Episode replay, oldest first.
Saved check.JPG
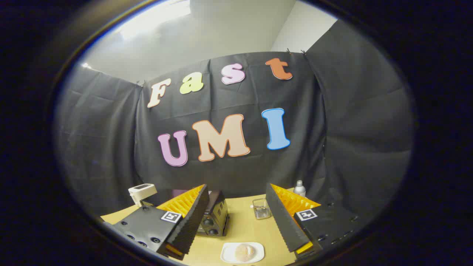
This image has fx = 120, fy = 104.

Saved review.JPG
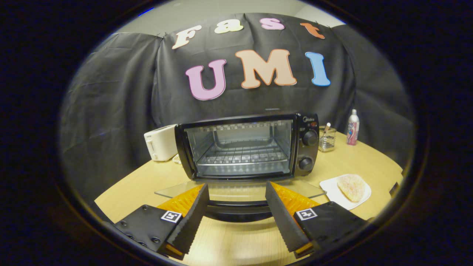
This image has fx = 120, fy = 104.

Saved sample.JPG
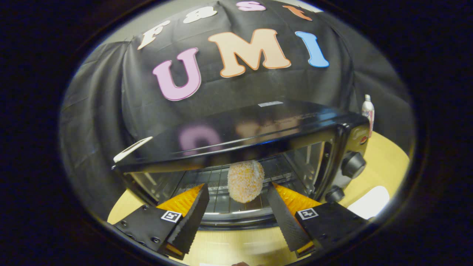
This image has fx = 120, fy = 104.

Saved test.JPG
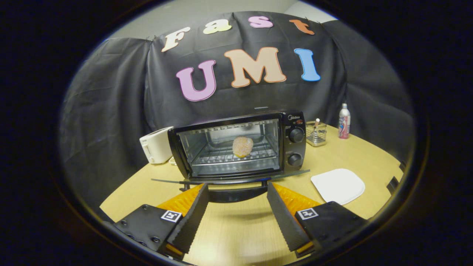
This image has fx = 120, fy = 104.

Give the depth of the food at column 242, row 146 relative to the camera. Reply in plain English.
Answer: Along the camera's viewing axis, the food at column 242, row 146 is 32.1 centimetres out.
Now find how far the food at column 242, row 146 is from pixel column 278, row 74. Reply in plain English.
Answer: The actual distance between pixel column 278, row 74 and the food at column 242, row 146 is close to 63.3 centimetres.
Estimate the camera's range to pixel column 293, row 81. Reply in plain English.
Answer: The camera sees pixel column 293, row 81 at a depth of 65.1 centimetres.
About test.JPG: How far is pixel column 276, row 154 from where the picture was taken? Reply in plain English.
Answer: The photo places pixel column 276, row 154 at a depth of 32.3 centimetres.
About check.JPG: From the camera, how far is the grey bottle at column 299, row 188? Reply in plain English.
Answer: The grey bottle at column 299, row 188 appears at a camera distance of 45.9 centimetres.
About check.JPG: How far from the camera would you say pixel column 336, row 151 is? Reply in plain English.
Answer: The photo places pixel column 336, row 151 at a depth of 65.8 centimetres.
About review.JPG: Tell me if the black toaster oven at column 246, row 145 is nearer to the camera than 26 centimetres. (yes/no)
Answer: No
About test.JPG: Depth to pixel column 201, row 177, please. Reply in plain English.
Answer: The z-distance from the camera to pixel column 201, row 177 is 32.5 centimetres.
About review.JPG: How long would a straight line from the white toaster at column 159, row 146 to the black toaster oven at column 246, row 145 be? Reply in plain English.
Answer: Measured in 3D, the distance from the white toaster at column 159, row 146 to the black toaster oven at column 246, row 145 is 39.2 centimetres.
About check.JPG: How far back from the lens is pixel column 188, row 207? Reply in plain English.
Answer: The photo places pixel column 188, row 207 at a depth of 8.3 centimetres.
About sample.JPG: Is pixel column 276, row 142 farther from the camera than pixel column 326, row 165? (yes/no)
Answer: No
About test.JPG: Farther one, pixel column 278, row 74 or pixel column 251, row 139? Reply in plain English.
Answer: Of pixel column 278, row 74 and pixel column 251, row 139, the camera is farther from pixel column 278, row 74.
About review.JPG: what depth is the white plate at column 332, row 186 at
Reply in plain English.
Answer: In camera coordinates, the white plate at column 332, row 186 has a depth of 22.2 centimetres.
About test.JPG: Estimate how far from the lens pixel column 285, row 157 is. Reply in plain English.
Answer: Pixel column 285, row 157 has a depth from the camera of 28.9 centimetres.
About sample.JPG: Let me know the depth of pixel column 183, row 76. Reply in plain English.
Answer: The photo places pixel column 183, row 76 at a depth of 49.9 centimetres.
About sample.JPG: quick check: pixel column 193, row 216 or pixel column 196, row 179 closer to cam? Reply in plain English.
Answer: Weighing pixel column 193, row 216 against pixel column 196, row 179 for camera distance, the nearer is pixel column 193, row 216.
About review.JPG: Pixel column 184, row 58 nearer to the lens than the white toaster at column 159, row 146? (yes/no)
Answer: No
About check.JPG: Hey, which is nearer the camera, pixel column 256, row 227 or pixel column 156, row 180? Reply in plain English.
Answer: Of pixel column 156, row 180 and pixel column 256, row 227, the one nearer the lens is pixel column 256, row 227.
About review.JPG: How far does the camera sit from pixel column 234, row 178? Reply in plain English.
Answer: Pixel column 234, row 178 appears at a camera distance of 30.6 centimetres.
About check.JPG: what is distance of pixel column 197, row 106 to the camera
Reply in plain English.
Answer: The distance from the camera to pixel column 197, row 106 is 84.2 centimetres.
